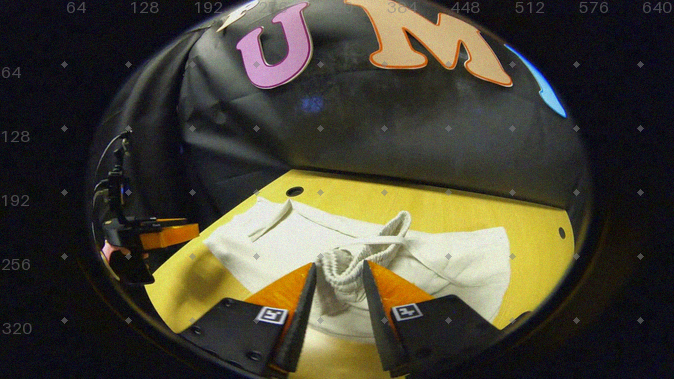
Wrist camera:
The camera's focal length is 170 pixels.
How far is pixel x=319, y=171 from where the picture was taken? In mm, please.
591mm

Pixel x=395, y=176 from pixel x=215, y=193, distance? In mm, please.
819mm

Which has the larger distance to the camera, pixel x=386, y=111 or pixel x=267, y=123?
Pixel x=267, y=123

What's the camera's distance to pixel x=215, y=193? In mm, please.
696mm

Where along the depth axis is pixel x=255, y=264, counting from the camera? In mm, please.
260mm

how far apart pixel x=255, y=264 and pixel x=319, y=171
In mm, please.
416mm

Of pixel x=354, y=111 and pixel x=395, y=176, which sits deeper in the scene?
Pixel x=395, y=176

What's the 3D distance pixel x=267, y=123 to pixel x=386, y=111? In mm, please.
361mm

